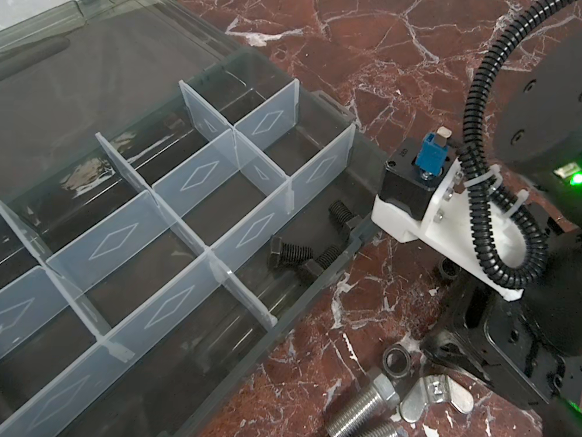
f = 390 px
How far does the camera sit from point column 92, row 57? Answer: 0.422 metres
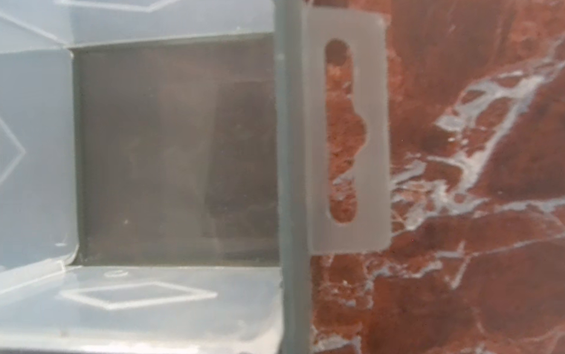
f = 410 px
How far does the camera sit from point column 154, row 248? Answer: 0.126 metres
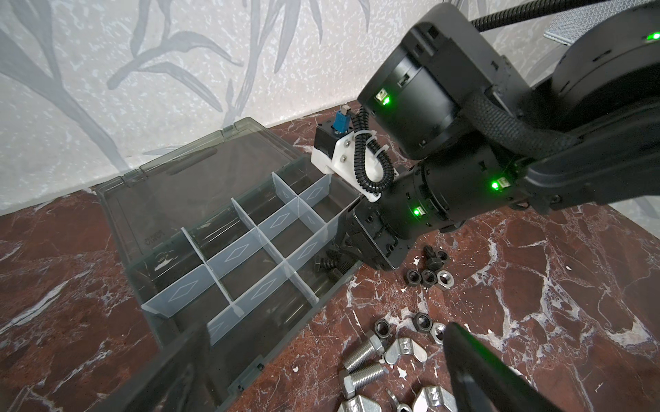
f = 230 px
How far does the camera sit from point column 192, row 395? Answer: 0.083 metres
